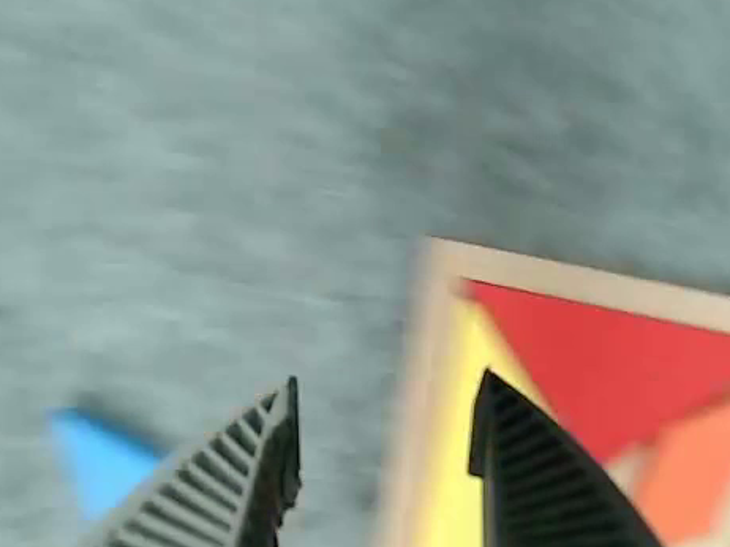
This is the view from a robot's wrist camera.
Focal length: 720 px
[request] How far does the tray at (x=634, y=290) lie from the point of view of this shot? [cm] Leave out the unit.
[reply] 17.9
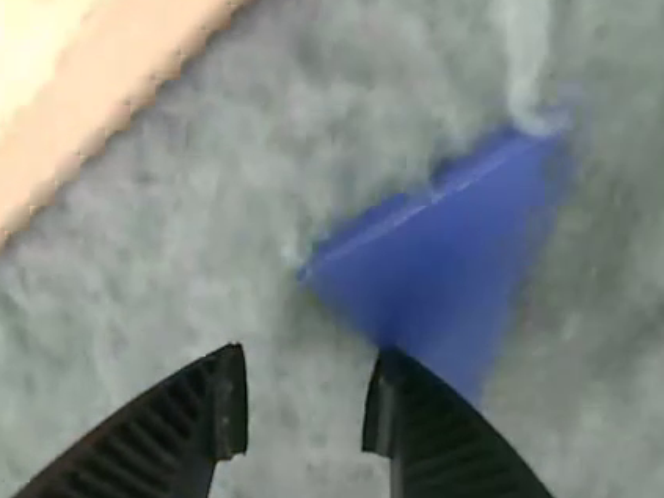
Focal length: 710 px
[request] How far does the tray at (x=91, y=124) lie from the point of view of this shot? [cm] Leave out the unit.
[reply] 10.1
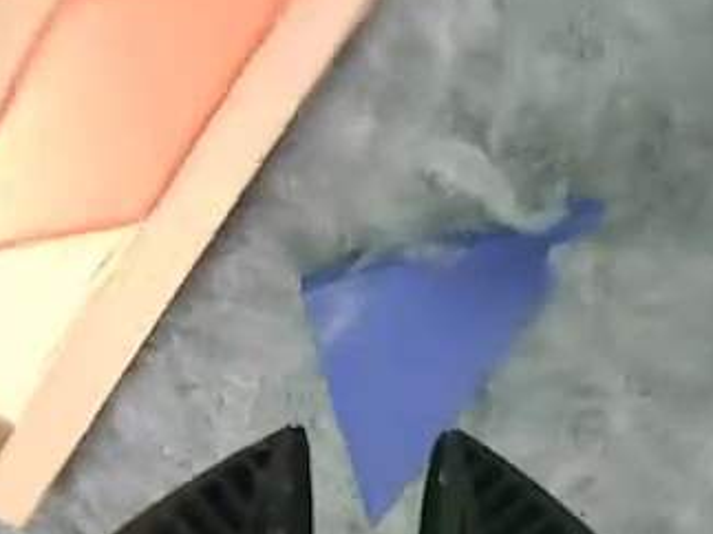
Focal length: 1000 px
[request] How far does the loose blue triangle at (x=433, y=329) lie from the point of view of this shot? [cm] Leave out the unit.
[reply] 16.8
